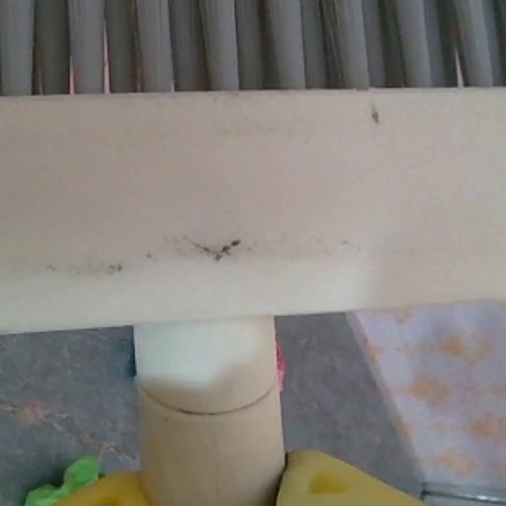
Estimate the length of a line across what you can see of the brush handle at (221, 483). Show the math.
Physical size: about 1.8 cm
Opposite edges: (144, 488), (279, 481)
Size in the image = sqrt((279 - 144)^2 + (488 - 481)^2) = 135 px
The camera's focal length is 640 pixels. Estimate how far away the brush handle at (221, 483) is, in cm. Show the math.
Depth = focal length * physical size / size in the image = 640 * 1.8 / 135 = 8.5 cm
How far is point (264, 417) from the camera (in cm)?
8.5
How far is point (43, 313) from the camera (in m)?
0.073
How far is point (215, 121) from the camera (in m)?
0.074
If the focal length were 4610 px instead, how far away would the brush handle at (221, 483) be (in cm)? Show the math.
Depth = focal length * physical size / size in the image = 4610 * 1.8 / 135 = 61.5 cm
